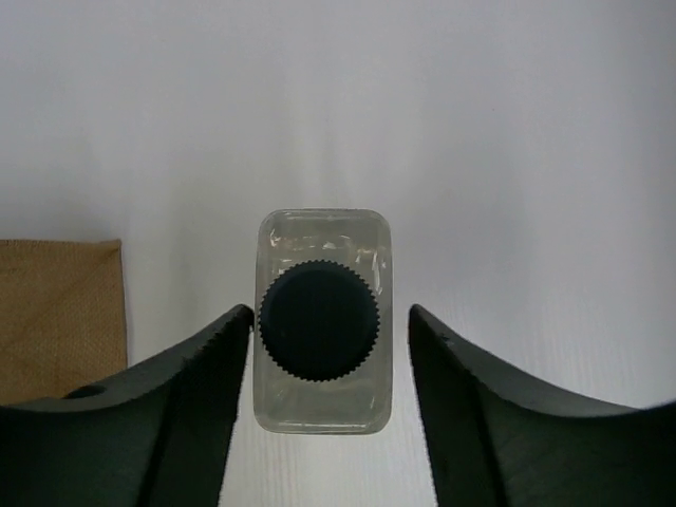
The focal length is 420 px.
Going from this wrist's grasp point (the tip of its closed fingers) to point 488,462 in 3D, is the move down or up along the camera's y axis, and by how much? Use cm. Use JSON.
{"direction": "down", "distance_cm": 1.8}

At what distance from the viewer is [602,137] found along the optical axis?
0.305 meters

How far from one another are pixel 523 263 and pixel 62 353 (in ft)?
1.014

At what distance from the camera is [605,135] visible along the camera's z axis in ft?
1.002

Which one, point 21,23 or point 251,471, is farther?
point 21,23

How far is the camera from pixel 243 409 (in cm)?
29.1

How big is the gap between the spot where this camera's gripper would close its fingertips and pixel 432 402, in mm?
49

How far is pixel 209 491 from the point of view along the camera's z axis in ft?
0.339

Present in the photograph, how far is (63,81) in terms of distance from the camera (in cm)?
32.9

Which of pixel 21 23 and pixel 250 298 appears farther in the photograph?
pixel 21 23

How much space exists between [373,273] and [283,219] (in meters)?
0.037

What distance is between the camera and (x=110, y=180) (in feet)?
1.040

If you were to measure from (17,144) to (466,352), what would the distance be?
0.379 meters

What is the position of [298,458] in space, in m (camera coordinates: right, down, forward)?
(-0.027, 0.140, 0.285)

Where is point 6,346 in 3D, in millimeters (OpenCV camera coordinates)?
(-173, 47, 213)

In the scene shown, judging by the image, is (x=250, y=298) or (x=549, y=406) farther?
(x=250, y=298)

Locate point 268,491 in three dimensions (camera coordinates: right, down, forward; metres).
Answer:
(-0.048, 0.162, 0.283)

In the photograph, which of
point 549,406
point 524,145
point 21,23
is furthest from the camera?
point 21,23

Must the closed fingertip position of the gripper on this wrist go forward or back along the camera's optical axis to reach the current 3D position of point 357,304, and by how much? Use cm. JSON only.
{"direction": "back", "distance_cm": 2.9}

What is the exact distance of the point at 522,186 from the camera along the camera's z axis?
0.304 meters

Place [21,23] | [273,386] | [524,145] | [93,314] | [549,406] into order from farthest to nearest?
1. [21,23]
2. [524,145]
3. [93,314]
4. [273,386]
5. [549,406]

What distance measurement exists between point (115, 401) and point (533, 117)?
331mm

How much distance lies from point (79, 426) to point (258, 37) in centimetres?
34.1

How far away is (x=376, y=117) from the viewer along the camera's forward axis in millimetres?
315

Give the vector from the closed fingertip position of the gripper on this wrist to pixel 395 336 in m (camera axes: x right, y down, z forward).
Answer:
(0.045, 0.036, 0.144)

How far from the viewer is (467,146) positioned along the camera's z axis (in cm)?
30.9

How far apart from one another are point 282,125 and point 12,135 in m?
0.216
